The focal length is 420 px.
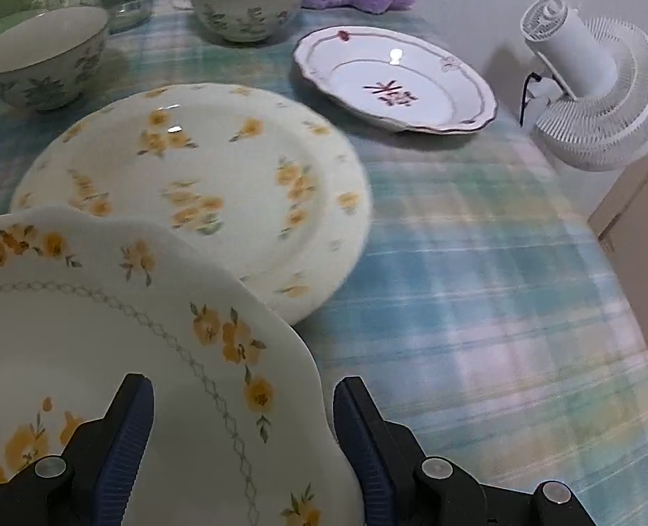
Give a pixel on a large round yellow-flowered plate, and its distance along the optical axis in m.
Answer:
[218, 165], 0.262 m

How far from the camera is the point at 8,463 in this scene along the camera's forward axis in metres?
0.096

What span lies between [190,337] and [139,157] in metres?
0.182

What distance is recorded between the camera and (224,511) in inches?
3.88

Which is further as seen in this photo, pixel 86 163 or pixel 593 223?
pixel 593 223

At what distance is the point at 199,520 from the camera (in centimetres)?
9.8

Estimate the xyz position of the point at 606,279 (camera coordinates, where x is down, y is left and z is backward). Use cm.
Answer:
(1.0, -21.9, -27.3)

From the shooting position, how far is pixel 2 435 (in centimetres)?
10.1

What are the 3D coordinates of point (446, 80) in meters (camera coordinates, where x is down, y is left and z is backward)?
(-0.170, -0.122, -0.366)

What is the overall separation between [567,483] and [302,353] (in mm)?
192

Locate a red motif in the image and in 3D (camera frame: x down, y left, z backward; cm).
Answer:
[395,95], at (-14.6, -6.8, -35.0)

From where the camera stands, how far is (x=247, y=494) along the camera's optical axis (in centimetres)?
9.9

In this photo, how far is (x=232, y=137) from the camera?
0.883 ft

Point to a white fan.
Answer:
(596, 89)

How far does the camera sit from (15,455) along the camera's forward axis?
0.322 ft

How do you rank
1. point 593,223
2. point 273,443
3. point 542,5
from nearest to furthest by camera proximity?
point 273,443 → point 542,5 → point 593,223

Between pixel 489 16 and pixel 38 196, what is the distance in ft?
2.411

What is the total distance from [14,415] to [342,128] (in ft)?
0.937

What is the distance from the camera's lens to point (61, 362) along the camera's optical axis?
120 mm

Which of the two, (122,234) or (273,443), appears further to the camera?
(122,234)
